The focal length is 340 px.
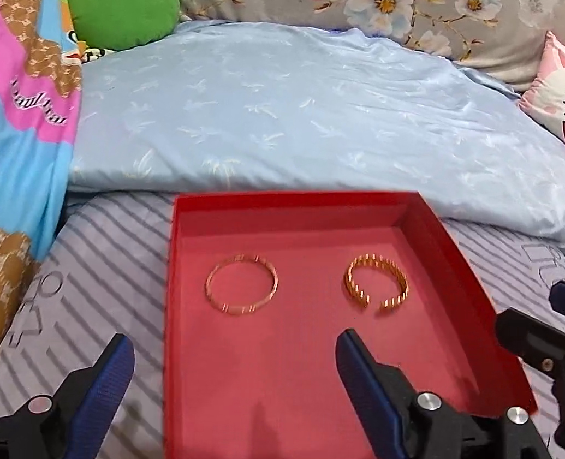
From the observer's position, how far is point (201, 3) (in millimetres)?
831

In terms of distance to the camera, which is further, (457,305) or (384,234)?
(384,234)

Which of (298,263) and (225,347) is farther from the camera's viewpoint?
(298,263)

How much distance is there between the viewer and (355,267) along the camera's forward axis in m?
0.302

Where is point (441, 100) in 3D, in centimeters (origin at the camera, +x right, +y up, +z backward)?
(36.1, 28.4, -65.0)

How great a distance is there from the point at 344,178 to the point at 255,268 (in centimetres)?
13.9

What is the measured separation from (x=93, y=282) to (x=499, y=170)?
562 millimetres

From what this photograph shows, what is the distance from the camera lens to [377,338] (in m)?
0.251

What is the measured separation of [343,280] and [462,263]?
4.31 inches

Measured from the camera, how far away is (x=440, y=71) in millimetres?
832

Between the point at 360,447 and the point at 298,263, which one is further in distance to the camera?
the point at 298,263

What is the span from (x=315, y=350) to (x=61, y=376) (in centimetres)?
19.0

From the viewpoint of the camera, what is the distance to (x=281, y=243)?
0.314 meters

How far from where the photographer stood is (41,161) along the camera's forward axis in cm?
30.4

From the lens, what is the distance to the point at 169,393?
0.158 metres

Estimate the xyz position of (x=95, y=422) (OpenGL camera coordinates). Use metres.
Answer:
(-0.048, -0.051, -0.068)

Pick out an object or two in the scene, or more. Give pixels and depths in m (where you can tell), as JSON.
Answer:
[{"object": "red tray", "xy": [467, 284], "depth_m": 0.254}, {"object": "thin rose-gold bangle", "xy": [242, 285]}]

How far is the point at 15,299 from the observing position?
226 mm
